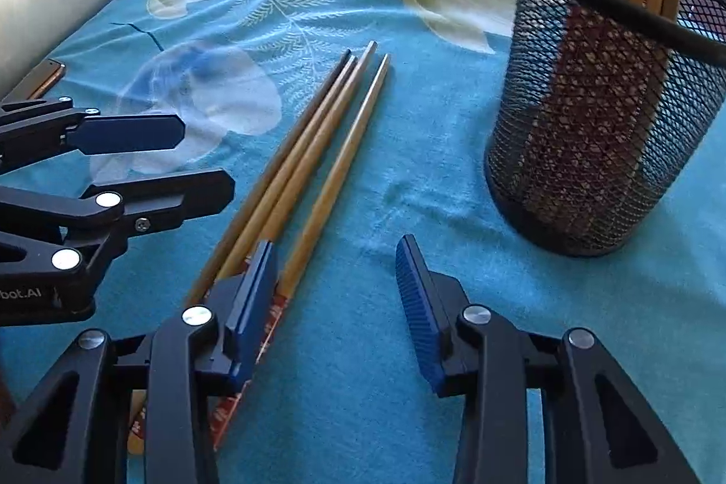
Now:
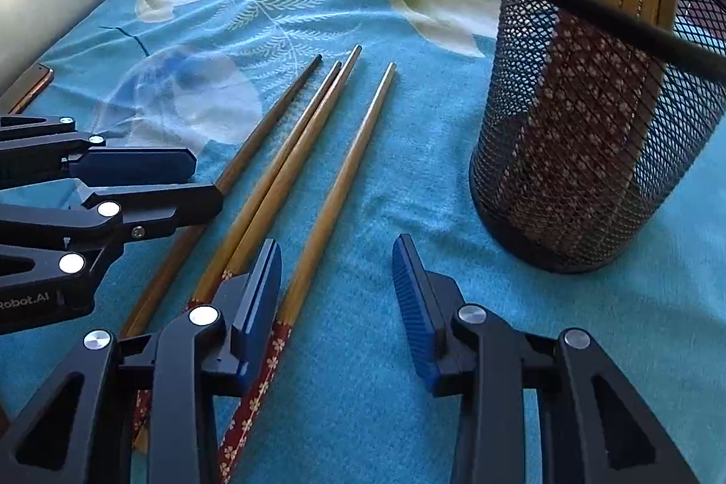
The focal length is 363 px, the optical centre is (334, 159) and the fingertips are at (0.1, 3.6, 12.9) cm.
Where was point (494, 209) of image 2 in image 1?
[510, 195]
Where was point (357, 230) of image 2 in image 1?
[378, 217]
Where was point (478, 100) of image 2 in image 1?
[491, 94]
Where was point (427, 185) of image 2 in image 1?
[445, 173]
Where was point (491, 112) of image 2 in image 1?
[507, 100]
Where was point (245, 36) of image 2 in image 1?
[260, 32]
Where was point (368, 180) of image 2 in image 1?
[387, 169]
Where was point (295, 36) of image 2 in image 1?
[310, 32]
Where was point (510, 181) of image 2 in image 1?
[526, 166]
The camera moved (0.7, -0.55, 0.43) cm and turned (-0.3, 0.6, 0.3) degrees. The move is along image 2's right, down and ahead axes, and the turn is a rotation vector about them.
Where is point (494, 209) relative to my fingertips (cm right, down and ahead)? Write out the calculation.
In image 1: (510, 195)
Lens distortion: too large to triangulate
Estimated depth: about 12.2 cm
Right of the camera: about 5.9 cm
Down from the camera: about 1.8 cm
Offset = (right, down, depth) - fingertips = (5.9, 1.8, 12.2) - (0.1, 3.6, 12.9) = (5.8, -1.8, -0.7) cm
Between the fingers? no
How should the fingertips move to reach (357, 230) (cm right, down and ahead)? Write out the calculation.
In image 1: (378, 217)
Lens distortion: small
Corrected for the turn = (378, 217) rotated by (0.3, -0.6, -0.3) degrees = (374, 215)
Parallax in x = 374 - 357 = 17 px
Pixels from centre = 374 - 334 = 40 px
Depth = (focal length * move right - pixels from centre * move ahead) / parallax = (363 * 0.7 - 40 * 0.43) / 17 = (254.1 - 17.2) / 17 = 236.9 / 17 = 13.9 cm
Right of the camera = (x - centre x) * depth / focal length = (357 - 334) * 13.9 / 363 = 0.9 cm
Down from the camera = (y - centre y) * depth / focal length = (230 - 159) * 13.9 / 363 = 2.7 cm
Offset = (right, down, depth) - fingertips = (0.9, 2.7, 13.9) - (0.1, 3.6, 12.9) = (0.8, -0.9, 1.0) cm
Between the fingers? maybe
